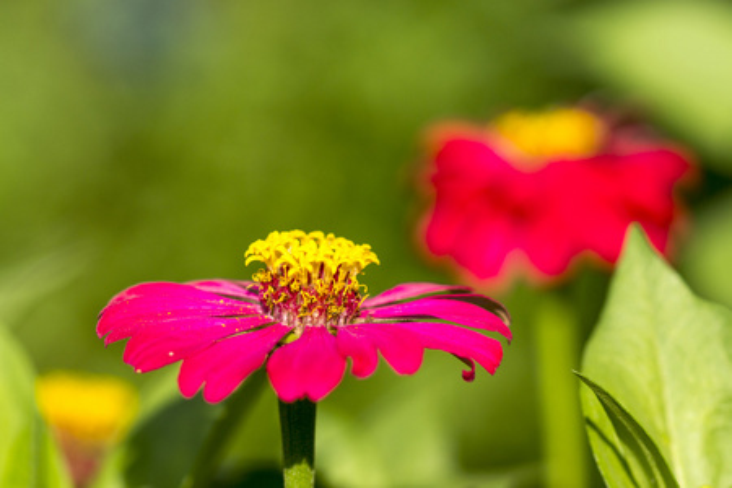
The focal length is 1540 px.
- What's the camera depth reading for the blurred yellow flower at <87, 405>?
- 33.5 centimeters
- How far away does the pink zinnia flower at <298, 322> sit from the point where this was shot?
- 21.7 centimeters
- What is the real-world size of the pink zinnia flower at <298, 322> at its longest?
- 5.6 centimeters
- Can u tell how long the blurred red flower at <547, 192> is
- 5.7 centimeters
